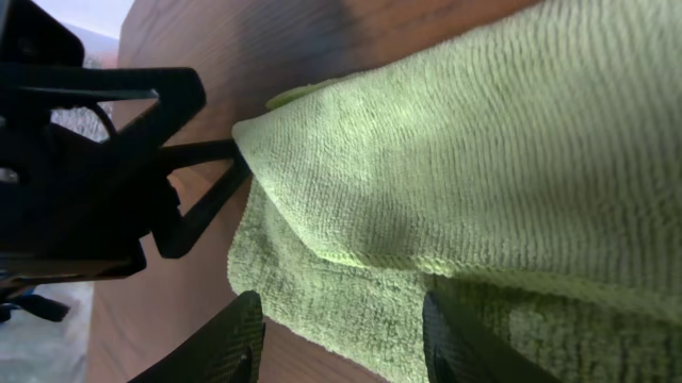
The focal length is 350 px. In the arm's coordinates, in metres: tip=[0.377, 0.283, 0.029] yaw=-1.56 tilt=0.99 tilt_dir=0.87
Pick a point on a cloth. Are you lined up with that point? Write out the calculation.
Cloth: at (467, 171)
Going straight down, the gripper lands at: (403, 304)
Error right in the picture: about 0.027 m
Error up in the picture: about 0.040 m
Picture right, in the arm's axes = (cos(yaw), sin(yaw)) = (cos(-1.56), sin(-1.56)) = (0.011, -1.000)
Picture up, in the arm's axes = (-sin(yaw), cos(yaw)) = (1.000, 0.011)
Move = error right * picture right + error up * picture up = 0.027 * (0.011, -1.000) + 0.040 * (1.000, 0.011) = (0.040, -0.027) m
New position = tip + move = (0.377, 0.283) + (0.040, -0.027) = (0.417, 0.256) m
Length of the move = sqrt(0.040^2 + (-0.027)^2) = 0.048 m
Lined up (within 0.02 m)? 0.048 >= 0.02, so no
